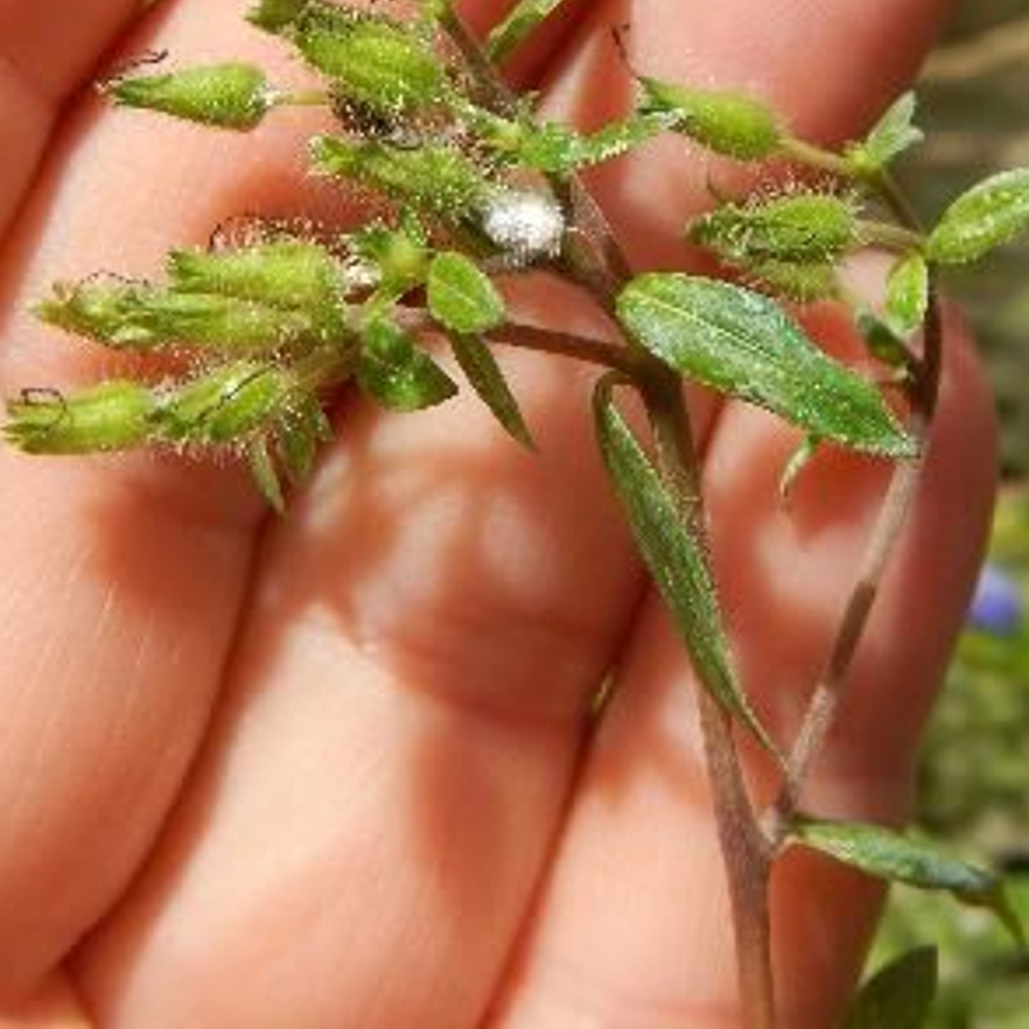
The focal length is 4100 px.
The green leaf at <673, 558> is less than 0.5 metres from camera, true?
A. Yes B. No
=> A
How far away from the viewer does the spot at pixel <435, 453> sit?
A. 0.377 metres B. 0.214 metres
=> B
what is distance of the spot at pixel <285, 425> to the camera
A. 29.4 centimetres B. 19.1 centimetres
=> B
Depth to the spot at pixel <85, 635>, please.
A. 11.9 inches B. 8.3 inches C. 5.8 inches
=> B
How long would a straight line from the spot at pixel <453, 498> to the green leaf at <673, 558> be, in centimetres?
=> 2.5 centimetres.
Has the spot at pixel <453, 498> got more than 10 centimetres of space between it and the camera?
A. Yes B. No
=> A
